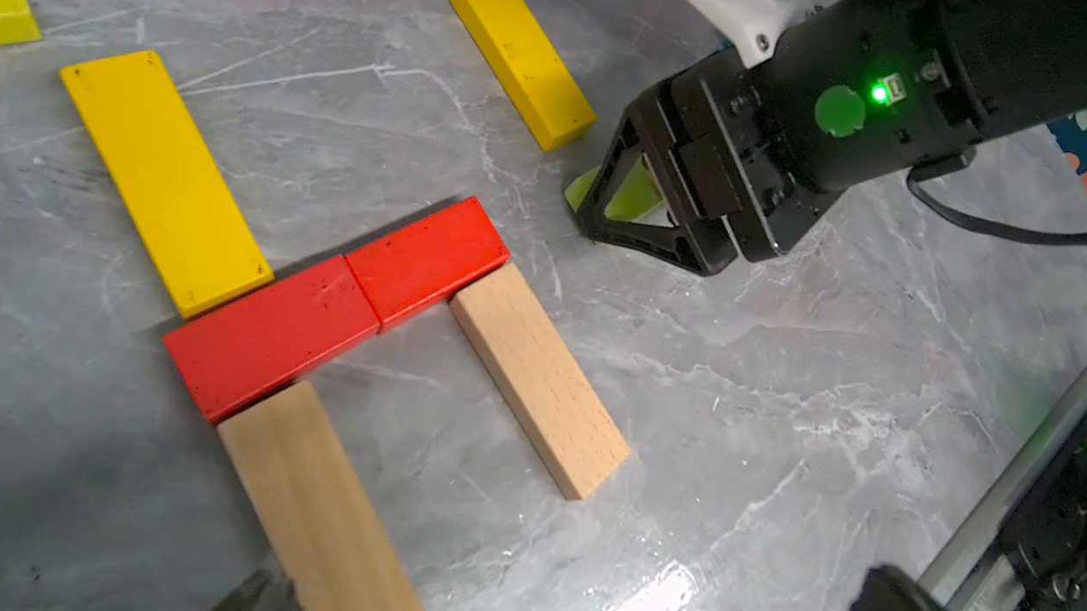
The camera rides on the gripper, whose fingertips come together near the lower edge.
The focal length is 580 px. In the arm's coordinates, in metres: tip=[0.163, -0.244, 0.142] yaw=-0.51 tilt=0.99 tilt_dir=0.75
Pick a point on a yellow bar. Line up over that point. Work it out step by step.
Yellow bar: pixel (509, 36)
Going straight down, the gripper lands at: (428, 581)
Error right in the picture ≈ 0.010 m
Error up in the picture ≈ 0.224 m
Picture right, in the arm's axes = (cos(yaw), sin(yaw)) = (cos(-0.51), sin(-0.51)) = (0.873, -0.488)
Picture up, in the arm's axes = (-sin(yaw), cos(yaw)) = (0.488, 0.873)
Move = error right * picture right + error up * picture up = 0.010 * (0.873, -0.488) + 0.224 * (0.488, 0.873) = (0.118, 0.191) m
Goal = tip + move = (0.163, -0.244) + (0.118, 0.191) = (0.281, -0.053) m
Distance to move = sqrt(0.118^2 + 0.191^2) = 0.225 m
Already lined up (within 0.02 m)? 0.225 >= 0.02, so no
